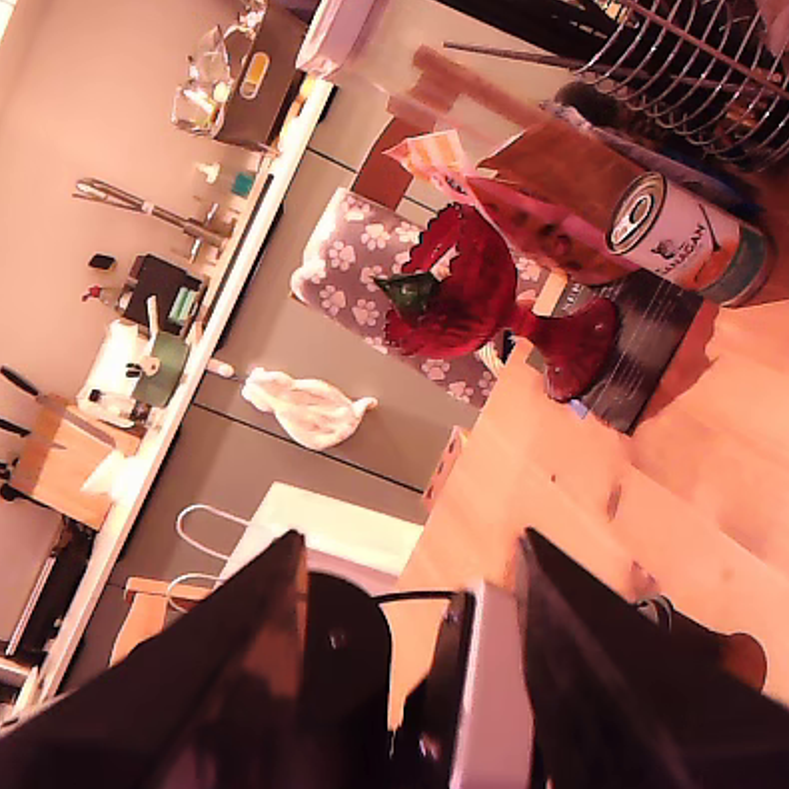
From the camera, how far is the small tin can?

I'd estimate 21.1 inches.

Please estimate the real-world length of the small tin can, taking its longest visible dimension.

Somewhere around 3.9 inches.

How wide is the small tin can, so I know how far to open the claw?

Looks like 1.9 inches.

